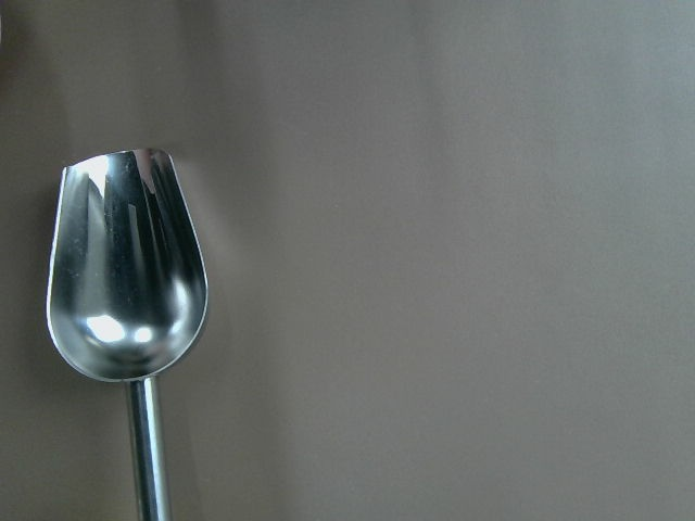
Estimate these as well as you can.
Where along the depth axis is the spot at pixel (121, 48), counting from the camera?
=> 33.3 cm
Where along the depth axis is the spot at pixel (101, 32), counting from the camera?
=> 33.3 cm
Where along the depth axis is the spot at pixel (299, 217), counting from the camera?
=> 33.9 cm
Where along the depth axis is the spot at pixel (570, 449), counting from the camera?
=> 34.6 cm
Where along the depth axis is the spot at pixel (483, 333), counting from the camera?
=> 34.3 cm
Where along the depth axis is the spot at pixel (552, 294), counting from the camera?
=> 34.2 cm
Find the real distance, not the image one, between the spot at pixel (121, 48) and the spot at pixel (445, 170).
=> 23.1 cm
